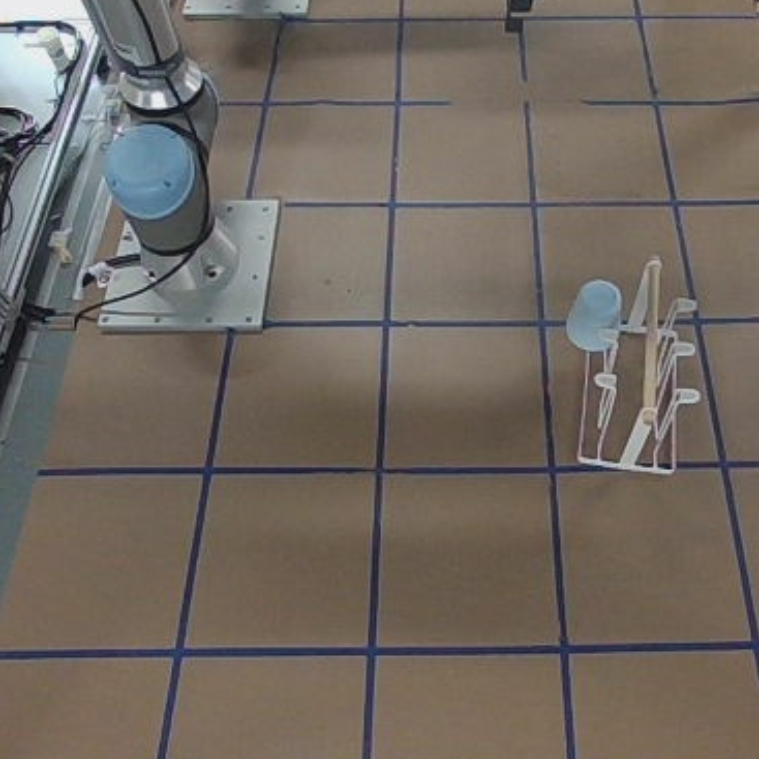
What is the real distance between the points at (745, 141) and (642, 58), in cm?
27.5
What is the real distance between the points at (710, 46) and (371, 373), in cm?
95.8
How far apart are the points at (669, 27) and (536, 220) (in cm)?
56.9
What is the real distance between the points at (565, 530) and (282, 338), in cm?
51.4
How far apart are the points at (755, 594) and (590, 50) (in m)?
1.051
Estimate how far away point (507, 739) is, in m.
0.894
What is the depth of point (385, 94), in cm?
143.8
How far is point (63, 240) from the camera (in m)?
2.269
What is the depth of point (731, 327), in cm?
117.4
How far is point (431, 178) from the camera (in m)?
1.330
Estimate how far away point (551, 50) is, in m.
1.499
